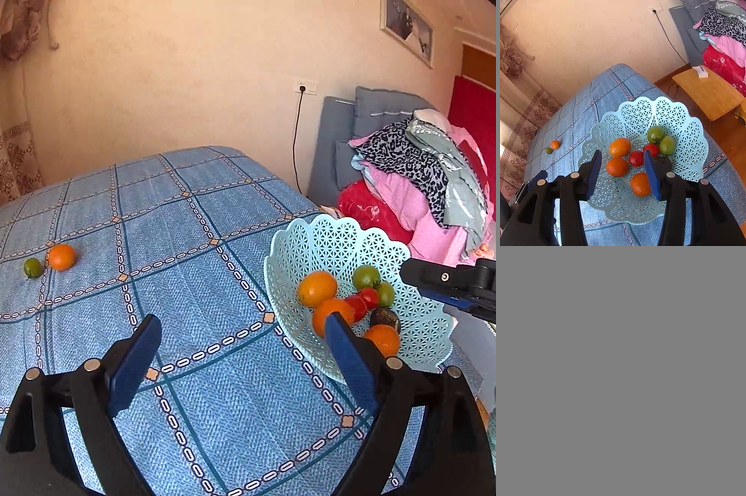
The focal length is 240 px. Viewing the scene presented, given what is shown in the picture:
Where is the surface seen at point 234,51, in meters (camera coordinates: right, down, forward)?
(-0.058, -1.007, 0.891)

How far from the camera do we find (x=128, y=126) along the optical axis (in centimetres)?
92.2

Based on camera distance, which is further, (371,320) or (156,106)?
(156,106)

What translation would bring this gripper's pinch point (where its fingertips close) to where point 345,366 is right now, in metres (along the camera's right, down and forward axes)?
(0.044, 0.013, -0.046)

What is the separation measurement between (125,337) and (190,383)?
8.1 centimetres

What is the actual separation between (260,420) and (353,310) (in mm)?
131

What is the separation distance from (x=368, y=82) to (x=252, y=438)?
6.617ft

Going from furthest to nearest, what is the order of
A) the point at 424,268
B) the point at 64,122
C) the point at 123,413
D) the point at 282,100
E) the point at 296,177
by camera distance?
the point at 296,177 → the point at 282,100 → the point at 64,122 → the point at 123,413 → the point at 424,268

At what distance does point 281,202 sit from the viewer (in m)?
0.393

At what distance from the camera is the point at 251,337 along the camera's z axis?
0.704 ft

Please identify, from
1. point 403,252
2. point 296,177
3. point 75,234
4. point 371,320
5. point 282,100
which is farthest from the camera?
point 296,177

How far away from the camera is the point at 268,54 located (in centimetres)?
95.7

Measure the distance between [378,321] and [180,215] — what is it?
30.4 centimetres

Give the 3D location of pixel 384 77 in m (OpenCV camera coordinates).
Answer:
(1.106, -1.372, 1.277)

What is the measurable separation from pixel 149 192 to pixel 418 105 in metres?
2.241

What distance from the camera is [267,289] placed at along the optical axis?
17.6cm

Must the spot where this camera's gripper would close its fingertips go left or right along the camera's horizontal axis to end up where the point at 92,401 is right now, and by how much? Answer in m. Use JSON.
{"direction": "left", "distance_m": 0.043}

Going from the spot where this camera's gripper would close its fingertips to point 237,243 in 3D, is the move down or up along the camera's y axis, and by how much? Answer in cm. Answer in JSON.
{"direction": "up", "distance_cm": 4.3}

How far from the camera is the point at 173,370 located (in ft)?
0.602

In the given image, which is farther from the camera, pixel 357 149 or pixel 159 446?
pixel 357 149

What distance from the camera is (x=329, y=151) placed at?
4.610 ft

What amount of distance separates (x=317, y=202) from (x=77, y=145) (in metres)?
1.584

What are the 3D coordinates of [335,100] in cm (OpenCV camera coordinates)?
(57.6, -96.1, 123.4)

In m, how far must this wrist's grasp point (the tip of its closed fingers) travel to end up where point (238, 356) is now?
0.093

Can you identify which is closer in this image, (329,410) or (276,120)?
(329,410)

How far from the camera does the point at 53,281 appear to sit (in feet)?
0.764

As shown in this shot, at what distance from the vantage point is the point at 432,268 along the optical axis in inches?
4.54
